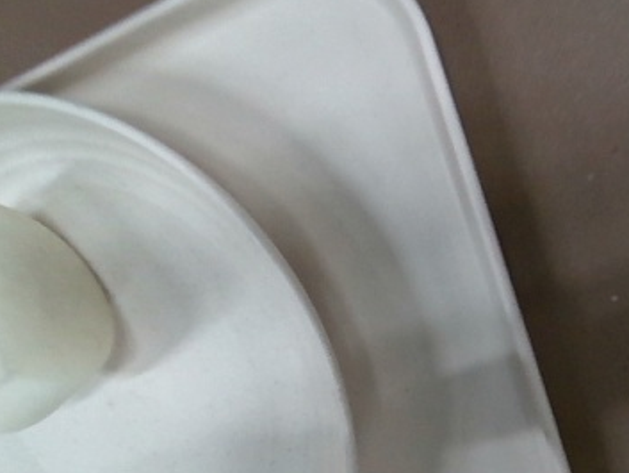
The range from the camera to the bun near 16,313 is 21.8 cm.
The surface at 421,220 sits 18.0 cm from the camera.
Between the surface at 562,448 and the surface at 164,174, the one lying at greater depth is the surface at 164,174.
